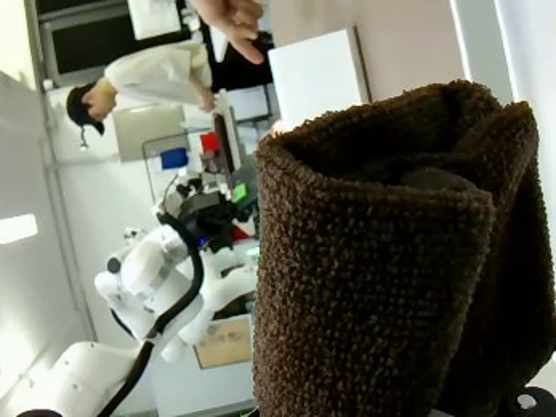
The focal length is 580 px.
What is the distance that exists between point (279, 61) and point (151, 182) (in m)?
5.489

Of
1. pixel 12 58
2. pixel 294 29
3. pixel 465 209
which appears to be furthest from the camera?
pixel 12 58

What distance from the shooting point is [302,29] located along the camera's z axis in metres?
0.882

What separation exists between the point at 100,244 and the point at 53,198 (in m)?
0.684

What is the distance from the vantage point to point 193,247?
1.084m

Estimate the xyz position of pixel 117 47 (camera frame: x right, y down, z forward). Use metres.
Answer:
(-1.642, -1.650, 5.696)

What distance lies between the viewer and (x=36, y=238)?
4957mm

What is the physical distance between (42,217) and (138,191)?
1094 mm

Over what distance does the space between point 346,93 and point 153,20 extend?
194.10 inches

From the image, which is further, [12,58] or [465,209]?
[12,58]

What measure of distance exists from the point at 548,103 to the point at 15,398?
4.027 m

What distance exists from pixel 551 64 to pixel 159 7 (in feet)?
17.261

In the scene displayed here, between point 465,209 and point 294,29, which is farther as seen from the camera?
point 294,29

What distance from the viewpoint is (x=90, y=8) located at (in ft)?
18.243

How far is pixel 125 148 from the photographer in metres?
5.943

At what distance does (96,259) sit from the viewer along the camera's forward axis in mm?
5860

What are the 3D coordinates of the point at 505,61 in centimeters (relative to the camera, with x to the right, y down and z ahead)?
(14.9, -9.5, 35.6)

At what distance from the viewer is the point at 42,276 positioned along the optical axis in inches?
191.07

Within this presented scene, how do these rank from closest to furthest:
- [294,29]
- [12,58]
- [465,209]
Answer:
[465,209] → [294,29] → [12,58]

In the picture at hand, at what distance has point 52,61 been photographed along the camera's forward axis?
559.0 centimetres

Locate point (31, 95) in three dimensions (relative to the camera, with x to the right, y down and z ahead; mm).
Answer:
(-2533, -1156, 5570)

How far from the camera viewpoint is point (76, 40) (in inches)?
221.48
